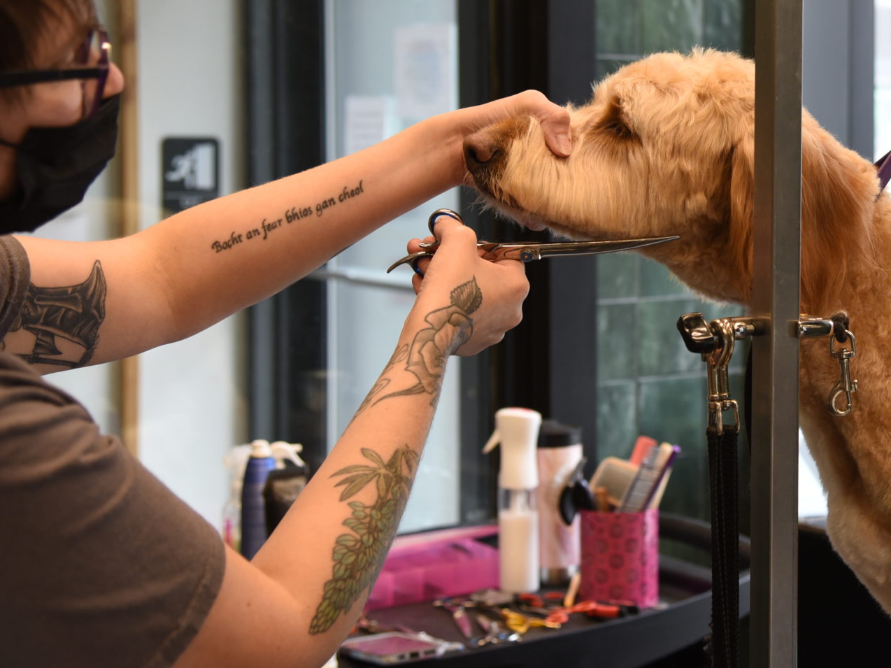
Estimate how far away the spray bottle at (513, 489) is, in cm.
249.6
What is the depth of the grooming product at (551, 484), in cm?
254.5
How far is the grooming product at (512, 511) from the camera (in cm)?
249.6
